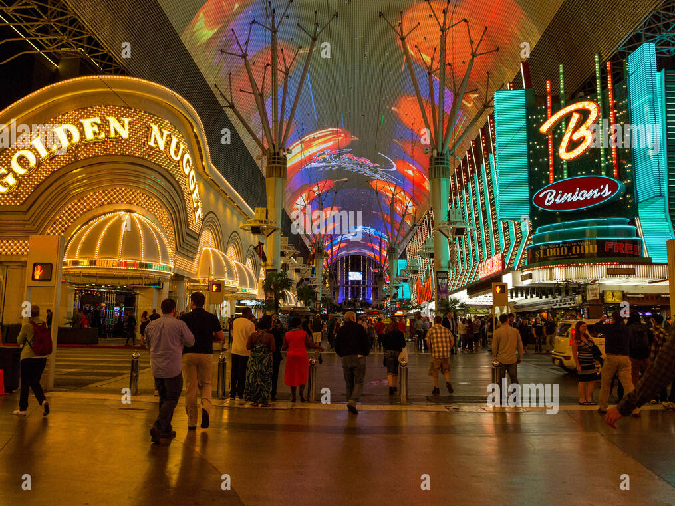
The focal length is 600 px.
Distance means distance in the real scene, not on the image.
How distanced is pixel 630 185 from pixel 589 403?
65.4 feet

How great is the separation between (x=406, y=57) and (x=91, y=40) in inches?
688

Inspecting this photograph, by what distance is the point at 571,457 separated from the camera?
246 inches

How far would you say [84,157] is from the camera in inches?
929

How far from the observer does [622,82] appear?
2824 centimetres

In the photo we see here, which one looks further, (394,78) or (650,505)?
(394,78)

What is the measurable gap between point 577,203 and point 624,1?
850cm

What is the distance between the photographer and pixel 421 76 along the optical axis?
4432 cm

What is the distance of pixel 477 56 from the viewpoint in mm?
36353

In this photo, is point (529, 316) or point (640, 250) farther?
point (529, 316)

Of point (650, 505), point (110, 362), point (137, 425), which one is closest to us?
point (650, 505)

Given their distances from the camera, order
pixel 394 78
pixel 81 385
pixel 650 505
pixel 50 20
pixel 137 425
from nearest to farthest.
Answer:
pixel 650 505 → pixel 137 425 → pixel 81 385 → pixel 50 20 → pixel 394 78

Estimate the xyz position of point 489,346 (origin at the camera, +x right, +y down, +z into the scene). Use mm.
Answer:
(8115, 4989, 32172)

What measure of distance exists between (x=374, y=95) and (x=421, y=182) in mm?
17014

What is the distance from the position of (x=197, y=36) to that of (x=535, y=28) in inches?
695

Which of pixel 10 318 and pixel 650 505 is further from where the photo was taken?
pixel 10 318

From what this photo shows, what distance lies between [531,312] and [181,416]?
33362mm

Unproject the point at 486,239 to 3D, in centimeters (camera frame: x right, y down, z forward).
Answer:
(988, -92, 3988)

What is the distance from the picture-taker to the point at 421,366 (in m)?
19.6

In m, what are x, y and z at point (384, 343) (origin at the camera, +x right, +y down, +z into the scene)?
(1.00, 1.94, 12.84)

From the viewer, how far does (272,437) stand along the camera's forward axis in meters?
7.07

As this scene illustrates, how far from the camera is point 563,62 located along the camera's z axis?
101 ft

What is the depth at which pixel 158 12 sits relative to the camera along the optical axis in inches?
1036
